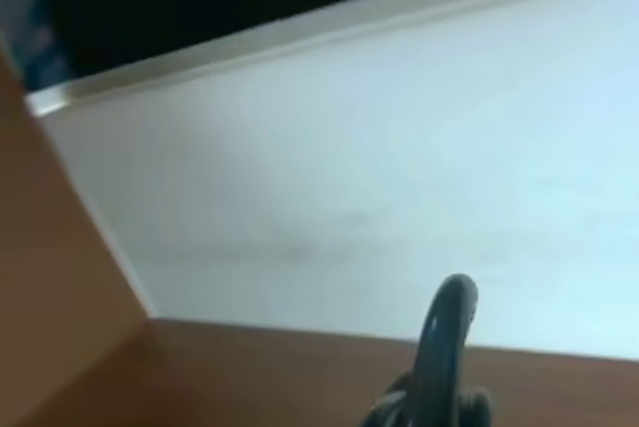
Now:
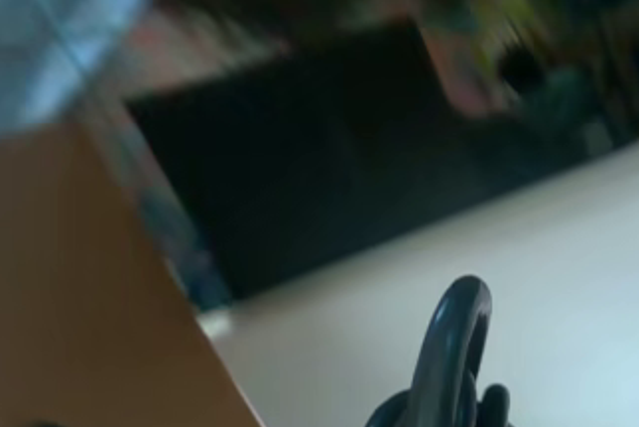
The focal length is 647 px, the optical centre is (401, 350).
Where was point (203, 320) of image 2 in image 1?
[34, 100]
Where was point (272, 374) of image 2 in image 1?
[117, 167]
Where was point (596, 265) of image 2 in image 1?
[483, 77]
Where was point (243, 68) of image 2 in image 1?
out of view
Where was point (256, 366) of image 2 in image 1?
[98, 156]
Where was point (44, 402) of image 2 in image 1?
out of view
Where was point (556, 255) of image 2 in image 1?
[444, 60]
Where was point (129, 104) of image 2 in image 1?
out of view
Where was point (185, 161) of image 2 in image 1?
out of view
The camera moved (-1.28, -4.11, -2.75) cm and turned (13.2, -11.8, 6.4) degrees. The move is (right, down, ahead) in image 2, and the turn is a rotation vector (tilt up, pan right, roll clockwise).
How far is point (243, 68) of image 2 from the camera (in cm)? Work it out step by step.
Same point in image 1: out of view, so can't triangulate
Depth by eye: about 100.4 cm
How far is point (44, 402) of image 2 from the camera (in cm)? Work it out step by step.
Same point in image 1: out of view, so can't triangulate
Depth by eye: about 90.5 cm
